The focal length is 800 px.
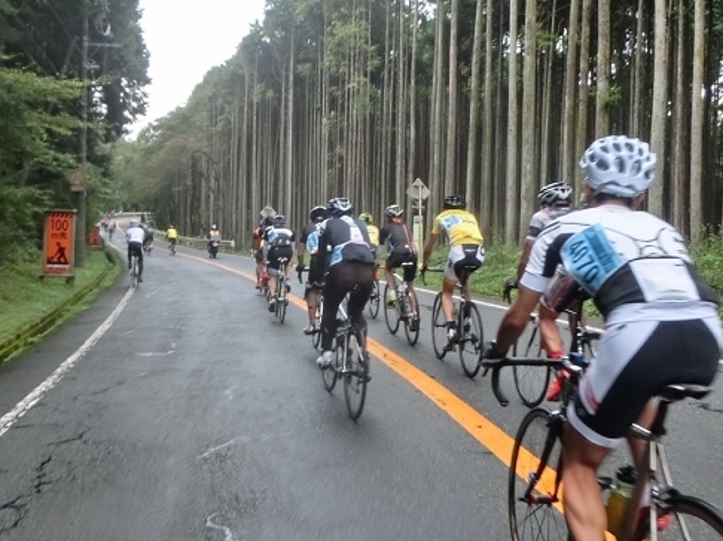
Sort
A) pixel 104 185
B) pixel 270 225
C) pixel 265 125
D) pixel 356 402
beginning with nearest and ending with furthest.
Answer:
pixel 356 402 → pixel 270 225 → pixel 104 185 → pixel 265 125

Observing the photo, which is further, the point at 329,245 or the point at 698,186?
the point at 698,186

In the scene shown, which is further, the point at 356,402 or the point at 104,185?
the point at 104,185

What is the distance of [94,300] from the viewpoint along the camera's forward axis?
1889 centimetres

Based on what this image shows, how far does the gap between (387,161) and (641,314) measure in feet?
130

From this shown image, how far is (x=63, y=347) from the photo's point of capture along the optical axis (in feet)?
37.2

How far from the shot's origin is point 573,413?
284cm

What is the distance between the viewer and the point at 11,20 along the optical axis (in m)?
20.1

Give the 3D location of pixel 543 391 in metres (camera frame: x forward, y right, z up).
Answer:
(6.94, 1.56, -1.04)

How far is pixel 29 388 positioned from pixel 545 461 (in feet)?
21.2

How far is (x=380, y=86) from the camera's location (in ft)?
148

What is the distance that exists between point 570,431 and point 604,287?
559 millimetres

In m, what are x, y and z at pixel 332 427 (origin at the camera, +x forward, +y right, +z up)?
(6.41, -0.23, -1.25)

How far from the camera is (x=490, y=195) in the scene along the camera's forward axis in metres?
30.3

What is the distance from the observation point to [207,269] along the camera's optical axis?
3050 centimetres

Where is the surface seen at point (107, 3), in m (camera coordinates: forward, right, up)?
(27.07, -8.64, 9.10)

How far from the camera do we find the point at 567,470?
286 cm

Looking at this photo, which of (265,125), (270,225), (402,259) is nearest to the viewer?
(402,259)

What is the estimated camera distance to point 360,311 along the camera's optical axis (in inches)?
287

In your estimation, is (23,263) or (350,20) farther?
(350,20)

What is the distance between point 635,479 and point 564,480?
0.25 metres

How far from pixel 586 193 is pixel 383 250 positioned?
110ft

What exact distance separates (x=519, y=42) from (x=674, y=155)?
10437 millimetres
